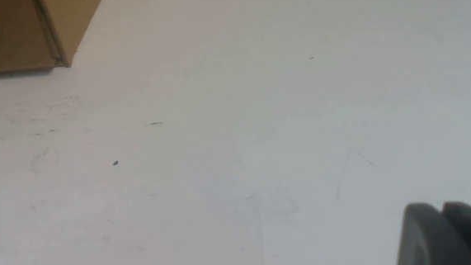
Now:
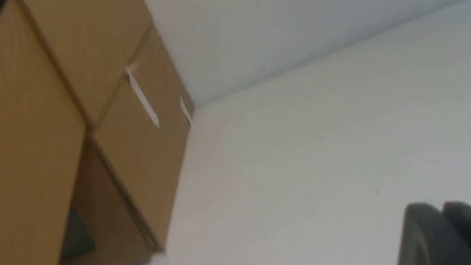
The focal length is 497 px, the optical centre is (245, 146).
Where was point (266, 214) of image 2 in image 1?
[190, 56]
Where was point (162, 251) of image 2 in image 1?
[68, 66]
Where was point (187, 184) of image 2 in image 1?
[109, 6]
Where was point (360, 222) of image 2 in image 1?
[287, 86]
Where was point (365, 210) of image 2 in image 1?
[294, 76]
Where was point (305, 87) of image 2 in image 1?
out of view
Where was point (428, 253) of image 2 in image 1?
on the gripper
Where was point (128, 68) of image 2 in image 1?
out of view
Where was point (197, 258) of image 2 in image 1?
[105, 81]
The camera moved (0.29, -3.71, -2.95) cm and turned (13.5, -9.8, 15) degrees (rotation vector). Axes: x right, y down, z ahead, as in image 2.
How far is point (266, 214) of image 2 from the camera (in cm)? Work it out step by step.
Same point in image 1: (190, 56)
Lens distortion: small
Corrected for the turn = (190, 56) rotated by (-13.5, 9.8, -15) degrees = (269, 179)
Parallax in y = 179 - 214 = -35 px
Pixels from centre = 179 - 146 = 33 px
Depth = (focal length · move down - pixels from centre · move ahead) / parallax = (497 · (-3.71) - 33 · (-2.95)) / (-35) = (-1843.87 - (-97.35)) / (-35) = -1746.52 / (-35) = 49.9 cm
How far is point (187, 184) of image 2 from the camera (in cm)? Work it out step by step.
Same point in image 1: (109, 6)
Lens distortion: small
Corrected for the turn = (109, 6) rotated by (-13.5, 9.8, -15) degrees = (185, 155)
Parallax in y = 155 - 184 = -29 px
Pixels from centre = 155 - 146 = 9 px
Depth = (focal length · move down - pixels from centre · move ahead) / parallax = (497 · (-3.71) - 9 · (-2.95)) / (-29) = (-1843.87 - (-26.55)) / (-29) = -1817.32 / (-29) = 62.7 cm
